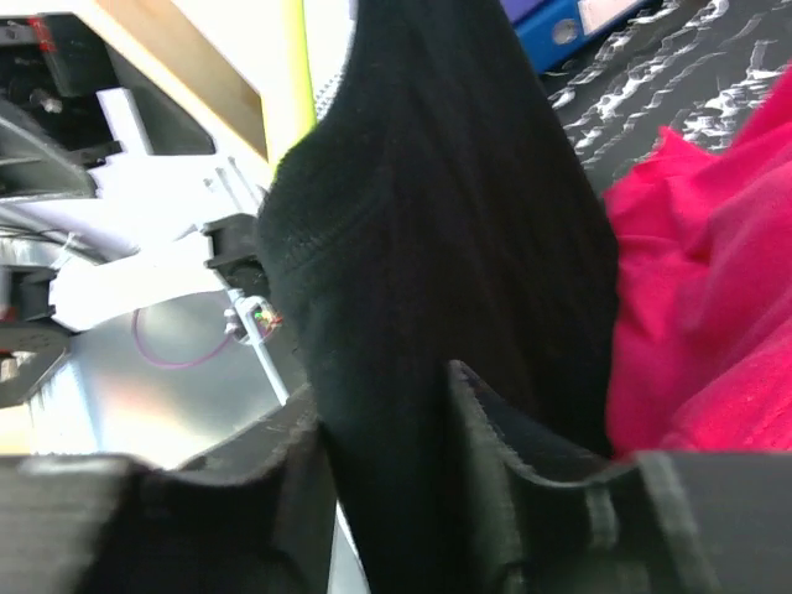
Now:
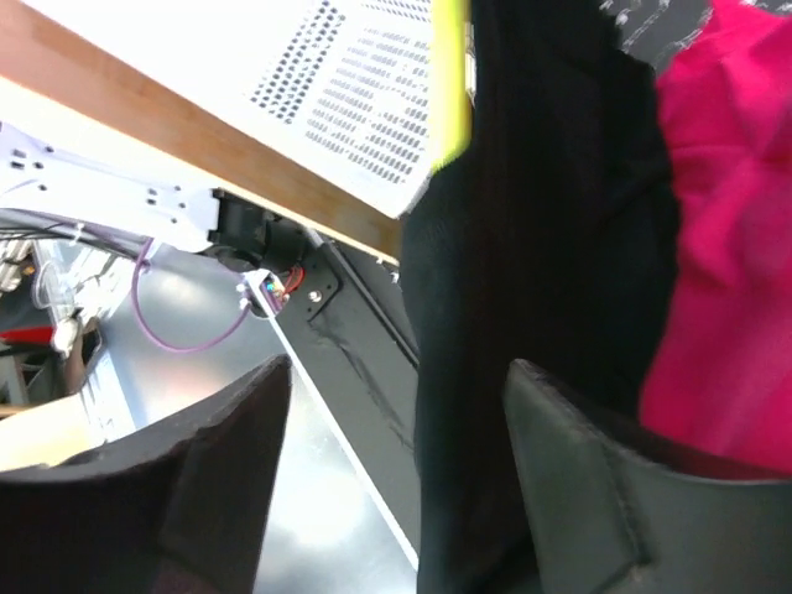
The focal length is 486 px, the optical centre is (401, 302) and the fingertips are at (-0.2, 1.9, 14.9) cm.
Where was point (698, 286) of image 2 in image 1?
[632, 330]
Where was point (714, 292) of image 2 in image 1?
[644, 337]
